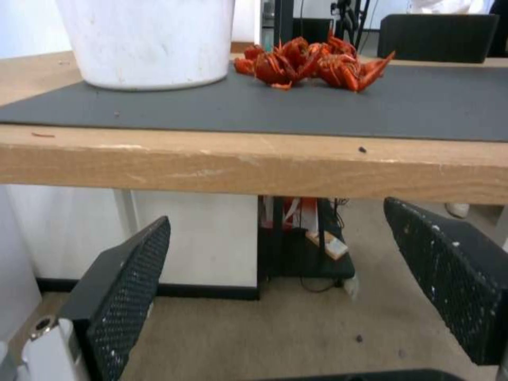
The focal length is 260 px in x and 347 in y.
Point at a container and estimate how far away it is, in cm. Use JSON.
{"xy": [131, 44], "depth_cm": 25.2}
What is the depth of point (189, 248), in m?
1.025
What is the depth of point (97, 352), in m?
0.066
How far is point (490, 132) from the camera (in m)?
0.195
